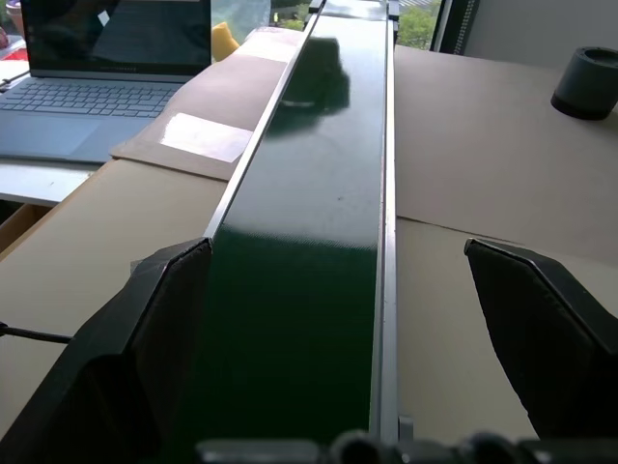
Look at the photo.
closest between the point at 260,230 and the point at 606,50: The point at 260,230.
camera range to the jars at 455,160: Not visible.
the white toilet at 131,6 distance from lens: No white toilet in view.
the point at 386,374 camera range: 13.4 cm.
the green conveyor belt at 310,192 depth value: 20.2 cm.
